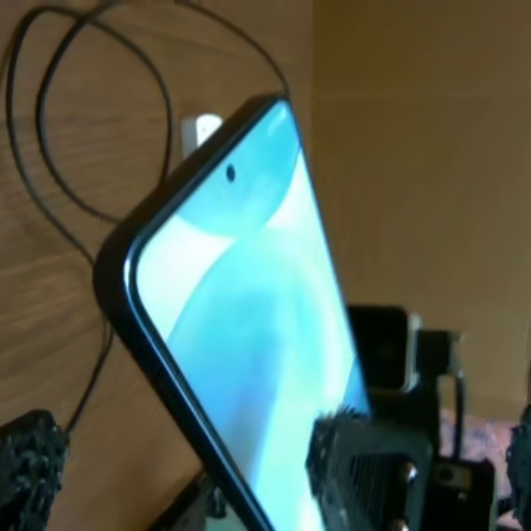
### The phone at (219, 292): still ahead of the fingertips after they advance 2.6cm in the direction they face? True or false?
false

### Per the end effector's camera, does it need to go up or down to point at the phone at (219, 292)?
up

